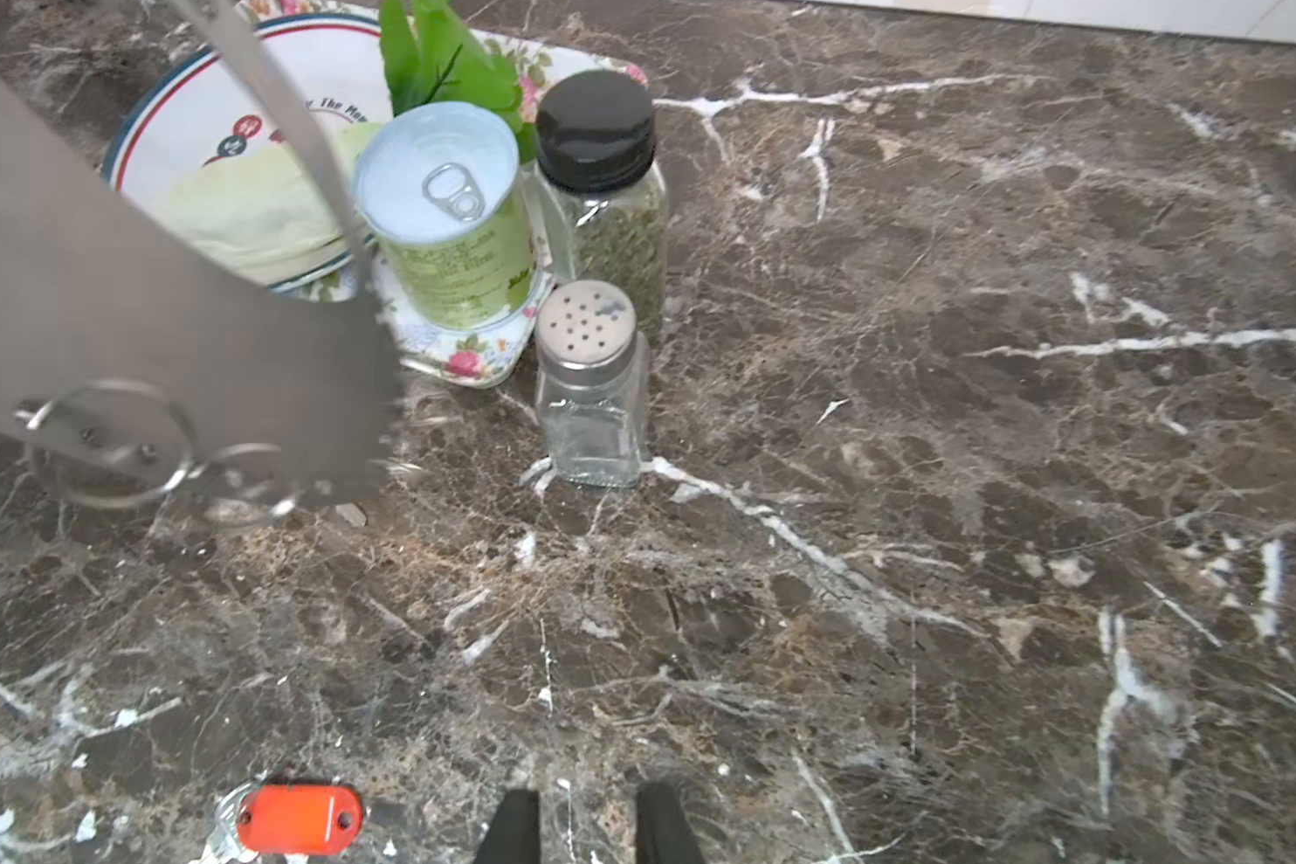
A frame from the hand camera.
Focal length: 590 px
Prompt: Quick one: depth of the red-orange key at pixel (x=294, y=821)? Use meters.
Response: 0.226 m

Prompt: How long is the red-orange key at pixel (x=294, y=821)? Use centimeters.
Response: 4.9 cm

